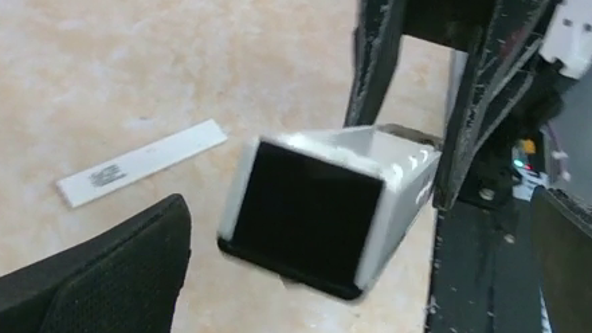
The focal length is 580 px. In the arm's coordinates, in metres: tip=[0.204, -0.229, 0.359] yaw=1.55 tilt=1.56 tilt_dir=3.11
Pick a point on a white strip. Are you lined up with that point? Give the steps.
White strip: at (104, 179)
Going straight down, the gripper lands: below the picture
Error right in the picture ~ -0.136 m
Error up in the picture ~ 0.202 m
Picture right, in the arm's axes = (cos(yaw), sin(yaw)) = (cos(1.55), sin(1.55)) = (0.021, 1.000)
Picture up, in the arm's axes = (-sin(yaw), cos(yaw)) = (-1.000, 0.021)
Move = error right * picture right + error up * picture up = -0.136 * (0.021, 1.000) + 0.202 * (-1.000, 0.021) = (-0.205, -0.132) m
New position = tip + move = (0.204, -0.229) + (-0.205, -0.132) = (-0.001, -0.361) m
Length of the move = sqrt((-0.205)**2 + (-0.132)**2) = 0.244 m
Lined up (within 0.02 m)? 0.244 >= 0.02, so no
